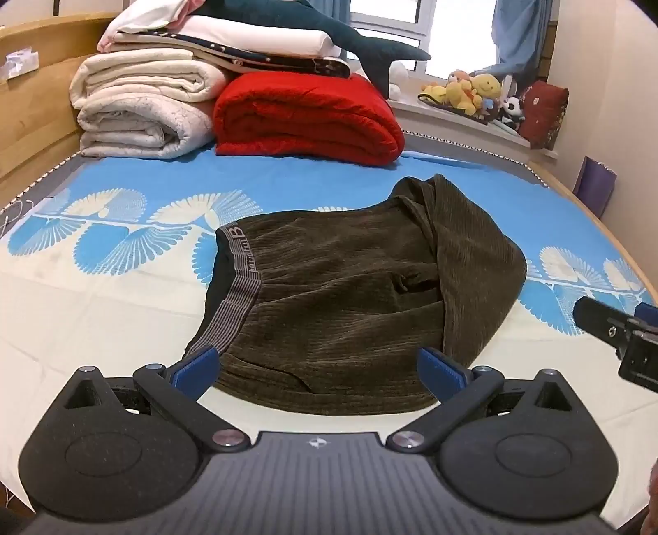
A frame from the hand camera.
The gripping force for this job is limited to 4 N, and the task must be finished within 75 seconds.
Question: Does point (172, 93) or point (177, 359) sit farther from the camera? Format: JSON
Answer: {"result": "point (172, 93)"}

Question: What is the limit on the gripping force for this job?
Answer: 4 N

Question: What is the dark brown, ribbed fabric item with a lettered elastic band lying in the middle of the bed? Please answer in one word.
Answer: Trousers

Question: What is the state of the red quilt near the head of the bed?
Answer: Folded and stacked

Question: Could you estimate how far the blue-patterned bed sheet at (103, 296) is from the camera? In inches, please. Format: JSON
Answer: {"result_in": 16.2}

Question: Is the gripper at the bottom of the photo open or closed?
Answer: The gripper is open.

